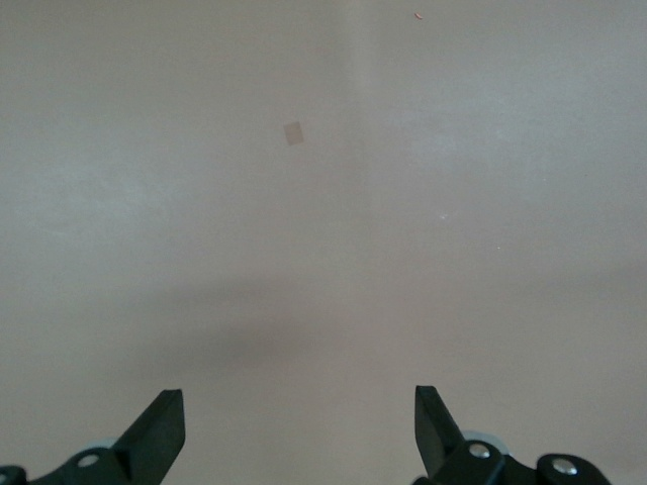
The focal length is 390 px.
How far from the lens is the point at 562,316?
0.57 meters

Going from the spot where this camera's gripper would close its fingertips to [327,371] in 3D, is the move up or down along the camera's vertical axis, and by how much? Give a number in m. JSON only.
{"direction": "down", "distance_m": 0.130}

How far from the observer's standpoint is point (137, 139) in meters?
0.57

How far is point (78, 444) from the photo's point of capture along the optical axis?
646 mm

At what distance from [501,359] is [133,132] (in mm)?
644

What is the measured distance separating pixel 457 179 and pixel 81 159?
0.56m

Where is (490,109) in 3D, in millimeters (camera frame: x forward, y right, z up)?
(541, 228, 191)

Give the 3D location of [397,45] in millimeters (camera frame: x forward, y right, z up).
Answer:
(537, 98, 277)

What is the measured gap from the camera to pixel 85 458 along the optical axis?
0.10m

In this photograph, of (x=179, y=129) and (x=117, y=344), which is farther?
(x=117, y=344)

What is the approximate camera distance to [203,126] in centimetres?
56.7

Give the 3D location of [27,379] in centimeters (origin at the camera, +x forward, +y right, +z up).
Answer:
(63.6, -48.9, -21.7)

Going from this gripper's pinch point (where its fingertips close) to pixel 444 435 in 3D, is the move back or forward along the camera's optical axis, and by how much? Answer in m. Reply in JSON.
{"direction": "back", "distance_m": 0.051}

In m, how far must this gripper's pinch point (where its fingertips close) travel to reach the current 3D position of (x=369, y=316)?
0.43

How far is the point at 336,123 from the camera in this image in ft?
1.82

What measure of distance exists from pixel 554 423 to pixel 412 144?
475mm

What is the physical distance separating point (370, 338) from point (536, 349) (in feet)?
0.81

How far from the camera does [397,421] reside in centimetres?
60.9

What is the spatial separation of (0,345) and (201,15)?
23.86 inches

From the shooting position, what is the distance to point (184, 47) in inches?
21.81

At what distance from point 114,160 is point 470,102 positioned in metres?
0.52

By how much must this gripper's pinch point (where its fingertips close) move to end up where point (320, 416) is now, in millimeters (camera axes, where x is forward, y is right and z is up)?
(451, 1, -206)

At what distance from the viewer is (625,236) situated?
0.55m

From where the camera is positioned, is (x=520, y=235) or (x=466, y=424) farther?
(x=466, y=424)
